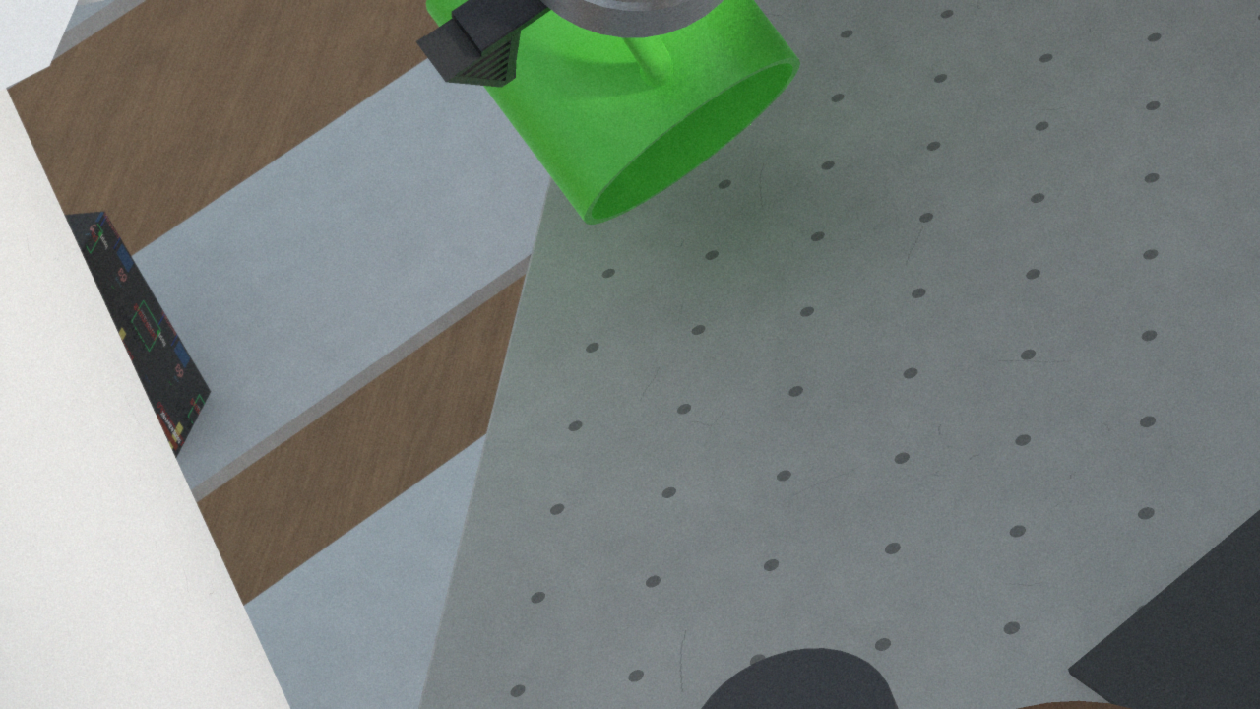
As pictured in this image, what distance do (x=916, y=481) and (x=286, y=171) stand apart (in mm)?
1111

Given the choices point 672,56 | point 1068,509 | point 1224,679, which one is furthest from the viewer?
point 672,56

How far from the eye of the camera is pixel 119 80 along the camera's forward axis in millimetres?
2734

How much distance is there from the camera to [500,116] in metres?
1.91

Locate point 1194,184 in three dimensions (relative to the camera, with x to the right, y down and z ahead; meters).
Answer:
(0.182, -0.055, 0.951)

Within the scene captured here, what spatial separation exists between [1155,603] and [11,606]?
413 mm

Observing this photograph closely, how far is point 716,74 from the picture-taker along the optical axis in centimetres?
94.0

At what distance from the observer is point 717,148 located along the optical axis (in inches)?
40.18

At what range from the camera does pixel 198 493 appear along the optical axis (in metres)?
1.73

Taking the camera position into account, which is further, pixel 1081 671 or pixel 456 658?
pixel 456 658

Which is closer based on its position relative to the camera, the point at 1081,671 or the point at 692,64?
the point at 1081,671

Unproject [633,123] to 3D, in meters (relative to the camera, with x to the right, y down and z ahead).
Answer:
(0.001, -0.074, 0.939)

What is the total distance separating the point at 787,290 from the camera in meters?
0.98

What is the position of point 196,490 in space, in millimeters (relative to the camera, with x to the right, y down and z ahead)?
(-255, 80, 1732)

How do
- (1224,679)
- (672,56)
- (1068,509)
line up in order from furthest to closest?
(672,56), (1068,509), (1224,679)

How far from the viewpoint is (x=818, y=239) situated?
3.269ft

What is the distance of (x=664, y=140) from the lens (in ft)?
3.35

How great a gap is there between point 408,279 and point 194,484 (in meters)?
0.19

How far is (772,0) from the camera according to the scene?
1113 mm

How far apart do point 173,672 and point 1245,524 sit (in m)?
0.40

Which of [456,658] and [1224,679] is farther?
[456,658]

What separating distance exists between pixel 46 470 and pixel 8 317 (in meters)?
0.03
